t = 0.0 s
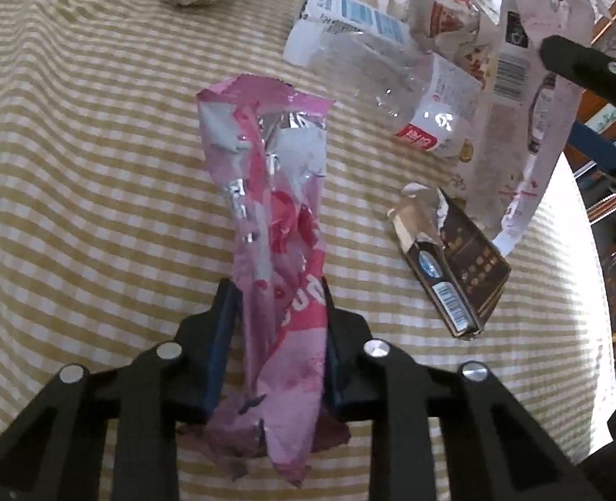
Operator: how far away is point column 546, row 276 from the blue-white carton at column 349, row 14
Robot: Around 263 mm.
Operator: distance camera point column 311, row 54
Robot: Around 185 mm.
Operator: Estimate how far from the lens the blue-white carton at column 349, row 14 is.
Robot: Around 187 mm.
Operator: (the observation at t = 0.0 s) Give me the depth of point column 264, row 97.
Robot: Around 106 mm.
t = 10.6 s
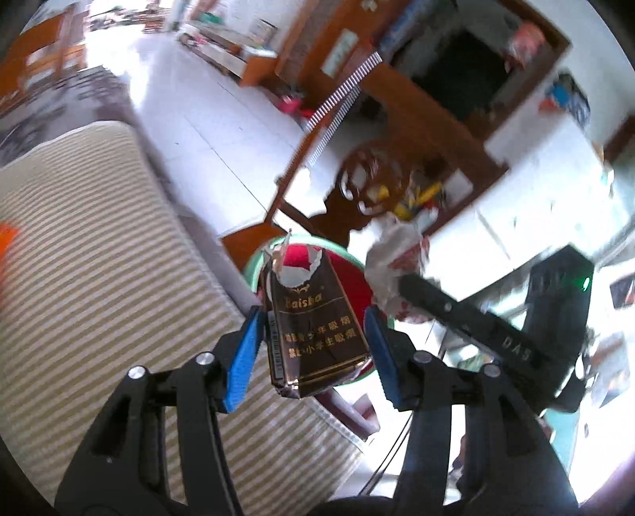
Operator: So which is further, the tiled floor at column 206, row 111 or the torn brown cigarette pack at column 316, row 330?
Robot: The tiled floor.
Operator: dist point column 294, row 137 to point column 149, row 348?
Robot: Around 1896 mm.
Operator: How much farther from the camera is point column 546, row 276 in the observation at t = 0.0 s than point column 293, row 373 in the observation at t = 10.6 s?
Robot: 128 mm.
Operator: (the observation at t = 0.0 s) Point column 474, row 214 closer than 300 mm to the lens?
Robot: Yes.
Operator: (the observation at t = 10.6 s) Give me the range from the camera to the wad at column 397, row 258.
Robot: Around 163 mm.
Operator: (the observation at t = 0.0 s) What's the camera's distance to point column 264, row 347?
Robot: Around 96 mm.
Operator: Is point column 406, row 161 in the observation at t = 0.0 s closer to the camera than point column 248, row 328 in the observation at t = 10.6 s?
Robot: No.
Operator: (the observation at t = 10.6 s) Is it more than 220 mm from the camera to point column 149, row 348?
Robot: No.
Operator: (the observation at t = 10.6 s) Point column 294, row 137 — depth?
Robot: Around 1782 mm.
